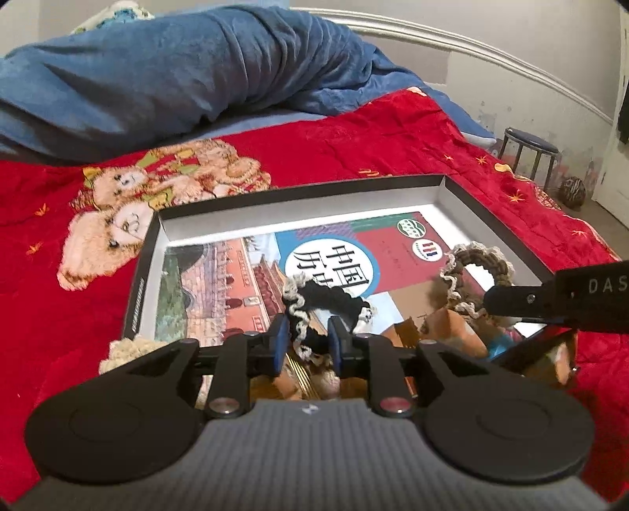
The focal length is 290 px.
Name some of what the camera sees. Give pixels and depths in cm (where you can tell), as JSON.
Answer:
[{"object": "brown scrunchie", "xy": [472, 271]}, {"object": "red blanket", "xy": [354, 133], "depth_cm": 53.4}, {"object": "black scrunchie", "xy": [334, 303]}, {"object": "shallow box", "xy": [452, 216], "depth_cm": 30.6}, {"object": "book", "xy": [252, 275], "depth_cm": 23.4}, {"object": "blue blanket", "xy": [177, 70], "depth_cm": 43.0}]

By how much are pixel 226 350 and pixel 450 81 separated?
1445 millimetres

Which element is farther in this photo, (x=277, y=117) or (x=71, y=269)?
(x=277, y=117)

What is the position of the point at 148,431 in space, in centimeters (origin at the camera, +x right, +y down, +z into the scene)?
(-3.4, 3.8, 4.5)

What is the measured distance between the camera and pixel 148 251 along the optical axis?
0.717ft

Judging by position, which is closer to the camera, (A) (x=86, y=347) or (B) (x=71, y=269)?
(A) (x=86, y=347)

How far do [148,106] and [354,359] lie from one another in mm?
561

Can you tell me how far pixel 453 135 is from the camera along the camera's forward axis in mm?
514

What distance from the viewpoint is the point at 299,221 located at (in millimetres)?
287

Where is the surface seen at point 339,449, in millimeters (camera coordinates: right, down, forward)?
(5, 38, 46)

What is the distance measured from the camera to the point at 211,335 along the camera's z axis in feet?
0.623

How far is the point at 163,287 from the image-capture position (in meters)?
0.218

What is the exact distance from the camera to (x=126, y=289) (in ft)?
0.733

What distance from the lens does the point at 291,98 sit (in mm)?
701

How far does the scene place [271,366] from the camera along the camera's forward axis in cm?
9.5

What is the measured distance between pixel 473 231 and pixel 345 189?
0.144m
